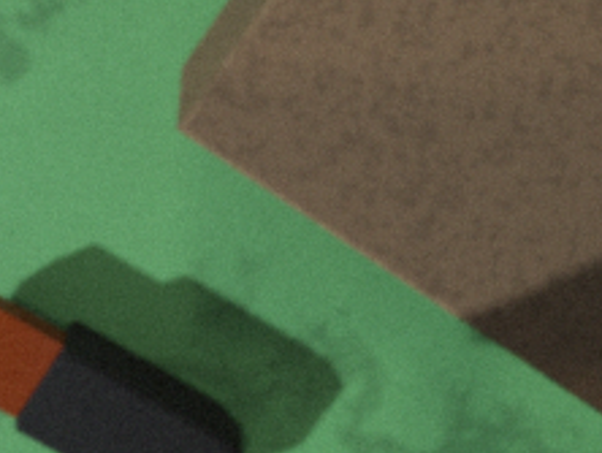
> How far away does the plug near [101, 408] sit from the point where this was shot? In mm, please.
182 mm
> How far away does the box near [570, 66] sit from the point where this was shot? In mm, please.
141 mm
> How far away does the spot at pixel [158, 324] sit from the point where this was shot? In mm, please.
192 mm
